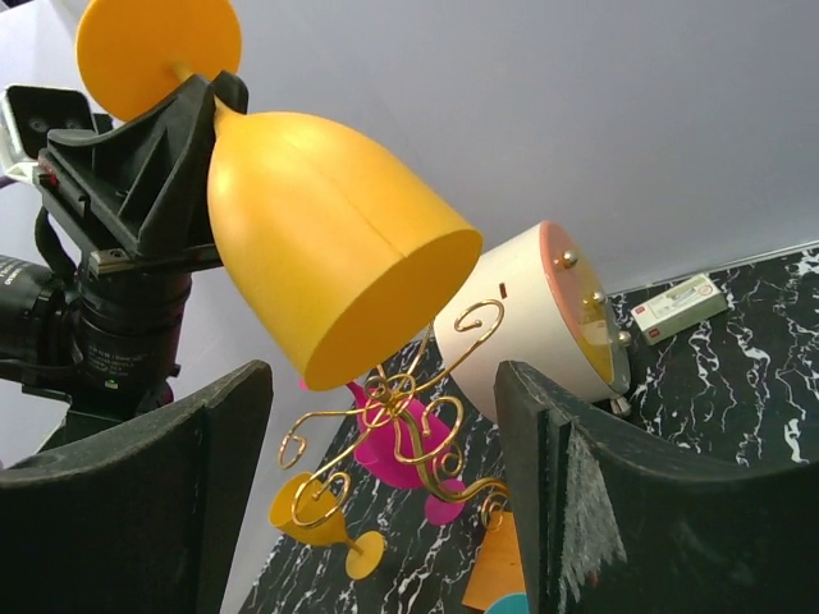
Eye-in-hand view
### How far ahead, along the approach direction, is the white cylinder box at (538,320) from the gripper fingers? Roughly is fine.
about 27 centimetres

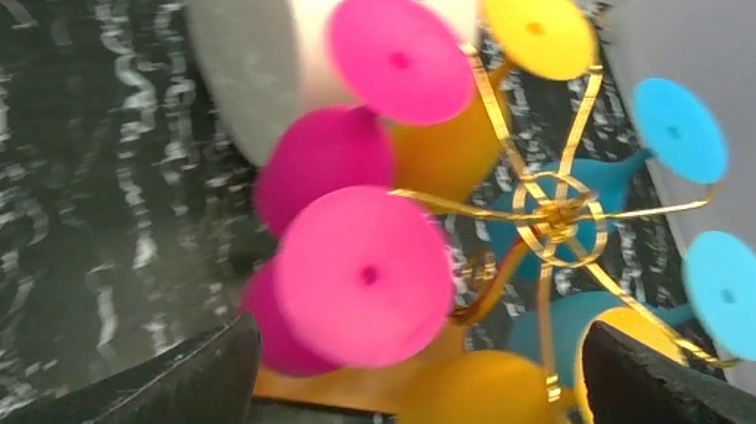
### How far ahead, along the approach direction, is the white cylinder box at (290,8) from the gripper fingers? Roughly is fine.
about 30 centimetres

